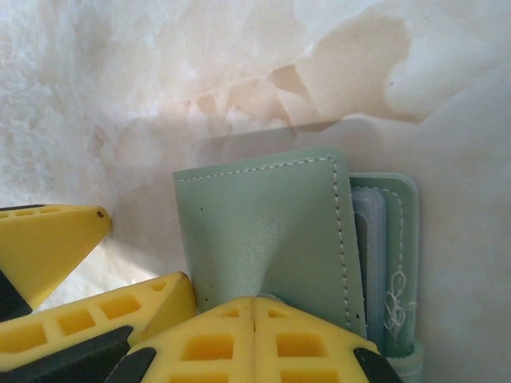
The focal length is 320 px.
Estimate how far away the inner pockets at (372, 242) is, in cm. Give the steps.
Real span ≈ 4.3 cm
Opposite edges: (367, 187), (383, 341)
Span in pixels = sqrt((383 - 367)^2 + (341 - 187)^2) = 155 px
Distance from the camera = focal length * real span / span in pixels = 320 * 4.3 / 155 = 8.9 cm
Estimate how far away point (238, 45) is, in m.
0.105
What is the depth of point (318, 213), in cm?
8.1
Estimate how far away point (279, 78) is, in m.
0.097
